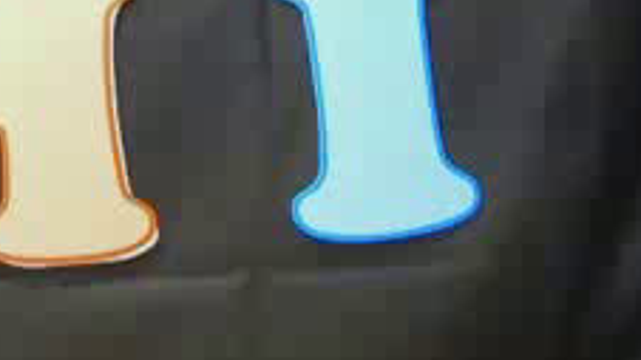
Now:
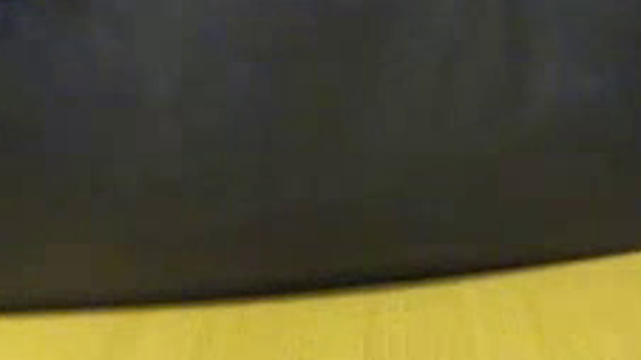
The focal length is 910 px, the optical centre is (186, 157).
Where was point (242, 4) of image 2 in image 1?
[7, 330]
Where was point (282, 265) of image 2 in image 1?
out of view
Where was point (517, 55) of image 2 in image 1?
out of view
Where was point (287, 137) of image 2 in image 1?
out of view
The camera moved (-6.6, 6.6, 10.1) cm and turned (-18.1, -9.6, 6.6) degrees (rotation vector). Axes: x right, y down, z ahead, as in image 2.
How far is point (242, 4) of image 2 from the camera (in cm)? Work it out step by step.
Same point in image 1: (7, 330)
Lens distortion: too large to triangulate
Depth ≈ 71.2 cm
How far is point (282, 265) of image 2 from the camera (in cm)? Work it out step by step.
Same point in image 1: out of view, so can't triangulate
Depth ≈ 77.9 cm
